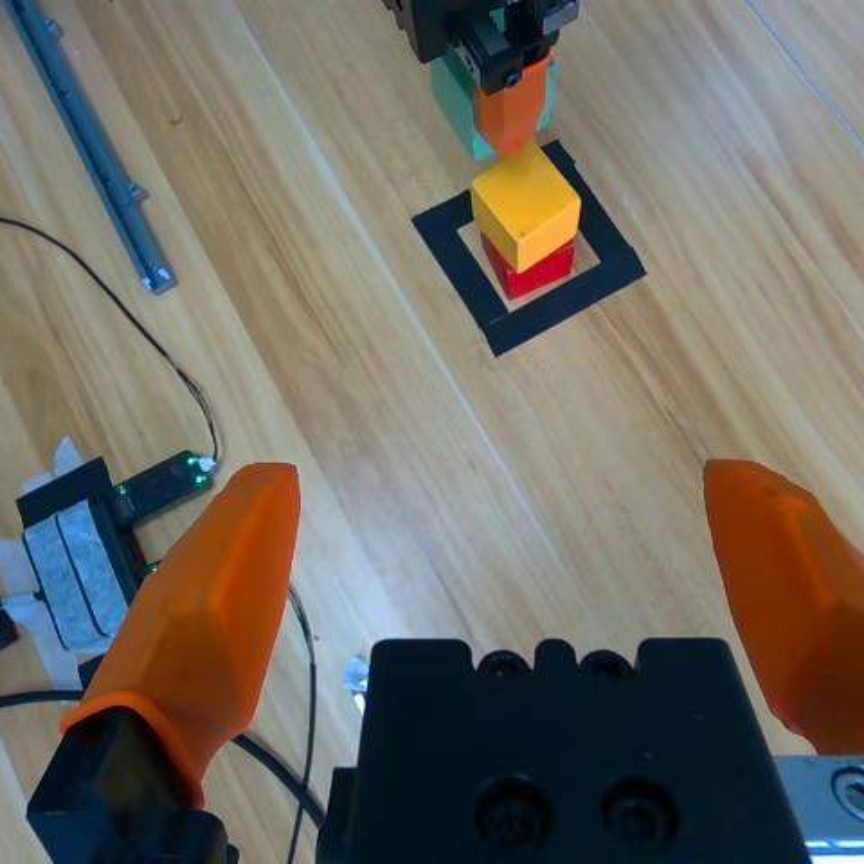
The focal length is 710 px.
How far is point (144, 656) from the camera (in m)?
0.090
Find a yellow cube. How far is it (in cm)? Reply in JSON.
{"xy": [524, 206], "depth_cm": 33.9}
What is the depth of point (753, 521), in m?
0.126
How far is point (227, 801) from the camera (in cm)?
37.4
